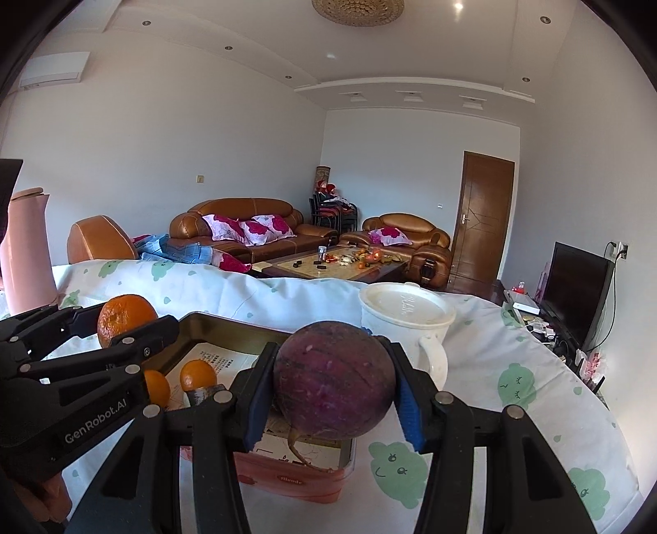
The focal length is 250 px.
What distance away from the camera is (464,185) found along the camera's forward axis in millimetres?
3494

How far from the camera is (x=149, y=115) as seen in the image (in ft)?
5.374

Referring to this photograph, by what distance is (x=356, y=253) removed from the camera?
2.193 metres

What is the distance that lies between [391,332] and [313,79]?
4.172 m

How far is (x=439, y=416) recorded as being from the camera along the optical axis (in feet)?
0.214

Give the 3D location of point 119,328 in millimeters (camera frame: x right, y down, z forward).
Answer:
(-122, 26, 105)

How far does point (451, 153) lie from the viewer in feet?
11.232

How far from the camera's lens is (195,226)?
7.385ft

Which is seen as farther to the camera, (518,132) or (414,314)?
(518,132)

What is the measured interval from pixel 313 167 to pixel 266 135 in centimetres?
131.3

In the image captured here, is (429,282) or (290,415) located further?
(429,282)

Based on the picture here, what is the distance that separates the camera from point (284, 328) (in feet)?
1.037

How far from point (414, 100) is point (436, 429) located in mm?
4483

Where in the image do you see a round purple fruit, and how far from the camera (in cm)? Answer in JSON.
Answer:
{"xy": [335, 380], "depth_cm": 8.0}

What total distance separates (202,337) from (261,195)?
11.585 feet

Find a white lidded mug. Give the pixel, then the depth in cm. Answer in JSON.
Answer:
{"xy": [405, 329], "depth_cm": 20.2}

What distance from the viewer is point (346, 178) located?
432.5 centimetres

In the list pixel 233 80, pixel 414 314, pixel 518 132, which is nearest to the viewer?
pixel 414 314

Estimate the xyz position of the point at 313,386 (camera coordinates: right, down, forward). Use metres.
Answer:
(-0.006, 0.035, 0.080)

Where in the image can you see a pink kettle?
[27,251]
